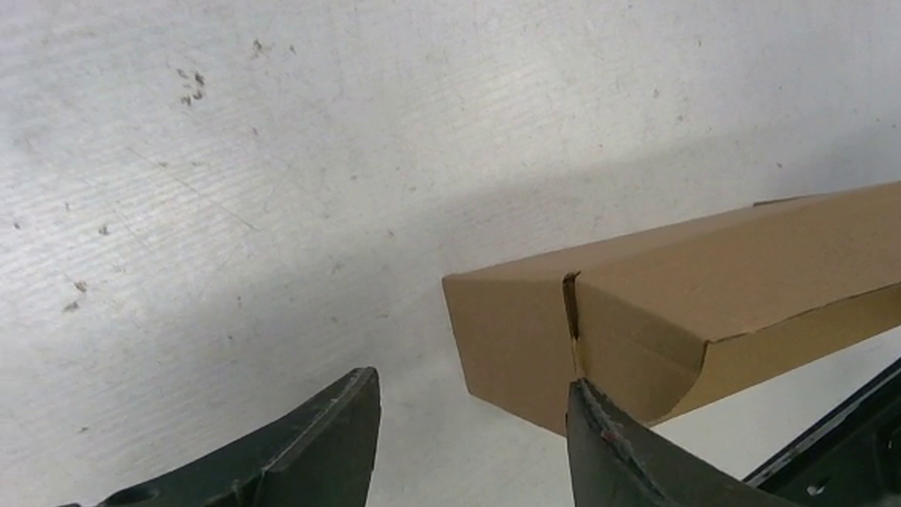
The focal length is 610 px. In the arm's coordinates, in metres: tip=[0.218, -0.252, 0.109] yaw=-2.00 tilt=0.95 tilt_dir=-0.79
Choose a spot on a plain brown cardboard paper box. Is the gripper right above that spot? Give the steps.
Plain brown cardboard paper box: pixel (682, 314)
Where the gripper would land: (371, 355)
Error right in the picture ≈ 0.044 m
Error up in the picture ≈ 0.018 m
Picture right, in the arm's axes = (cos(yaw), sin(yaw)) = (cos(-2.00), sin(-2.00)) = (-0.416, -0.909)
Picture up, in the arm's axes = (-sin(yaw), cos(yaw)) = (0.909, -0.416)
Move = error right * picture right + error up * picture up = 0.044 * (-0.416, -0.909) + 0.018 * (0.909, -0.416) = (-0.002, -0.047) m
New position = tip + move = (0.218, -0.252) + (-0.002, -0.047) = (0.216, -0.299) m
Length of the move = sqrt((-0.002)^2 + (-0.047)^2) = 0.047 m
Lined up (within 0.02 m)? 0.047 >= 0.02, so no
